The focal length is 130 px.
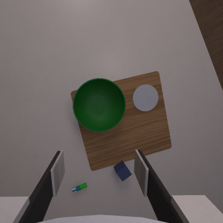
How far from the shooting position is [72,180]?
429 mm

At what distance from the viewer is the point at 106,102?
0.422 m

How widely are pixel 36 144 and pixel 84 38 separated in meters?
0.362

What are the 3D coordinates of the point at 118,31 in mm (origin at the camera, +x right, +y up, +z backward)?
(19, 250, -412)

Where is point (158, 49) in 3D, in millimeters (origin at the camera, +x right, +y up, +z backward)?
(151, 205, -448)

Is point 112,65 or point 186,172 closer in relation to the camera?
point 112,65

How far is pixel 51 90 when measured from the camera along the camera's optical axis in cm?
38.4

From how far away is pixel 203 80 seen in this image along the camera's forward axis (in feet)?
1.631

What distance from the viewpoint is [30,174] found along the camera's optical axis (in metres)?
0.396

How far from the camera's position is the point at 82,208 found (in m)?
0.448

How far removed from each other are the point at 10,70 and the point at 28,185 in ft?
1.207

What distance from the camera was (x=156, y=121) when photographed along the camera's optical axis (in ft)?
1.552

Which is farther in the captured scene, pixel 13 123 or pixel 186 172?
pixel 186 172

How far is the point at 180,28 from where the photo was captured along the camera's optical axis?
457 millimetres

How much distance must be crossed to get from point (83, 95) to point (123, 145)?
0.217m

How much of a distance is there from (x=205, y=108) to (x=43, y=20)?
608mm

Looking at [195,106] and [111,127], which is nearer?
[111,127]
